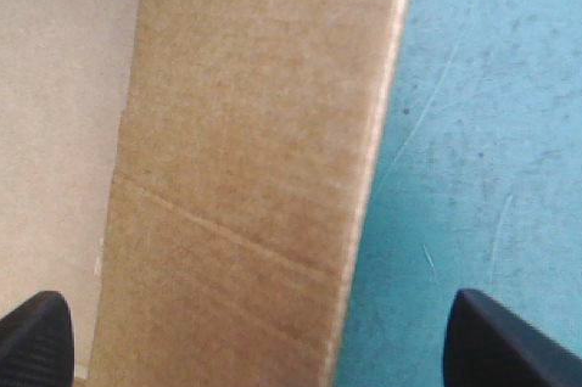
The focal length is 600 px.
Determine the left-right offset of the teal-green cover at pixel (518, 94) from the fingertips. Answer in cm. Count right as positive. 9.6
What's the remaining forward stroke to the teal-green cover at pixel (518, 94)? Answer in cm. 11.4
